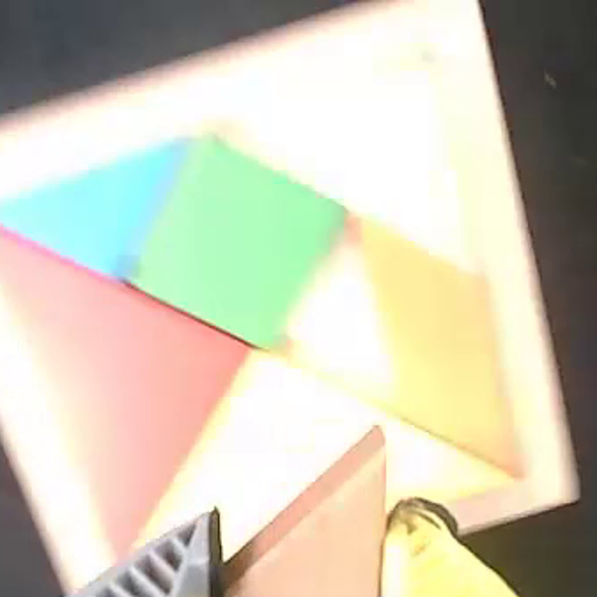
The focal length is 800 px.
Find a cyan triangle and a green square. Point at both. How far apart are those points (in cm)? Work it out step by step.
Cyan triangle: at (93, 217), depth: about 17.5 cm
Green square: at (241, 234), depth: about 17.5 cm
Difference across the image: about 3.2 cm
Depth difference = 17.5 - 17.5 = 0.0 cm
Straight-line distance = sqrt(difference across the image^2 + depth difference^2) = sqrt(3.2^2 + 0.0^2) = 3.2 cm
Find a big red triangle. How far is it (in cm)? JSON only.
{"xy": [135, 372], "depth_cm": 18.6}
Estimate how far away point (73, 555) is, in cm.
20.0
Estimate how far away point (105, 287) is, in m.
0.180
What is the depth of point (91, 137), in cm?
17.1
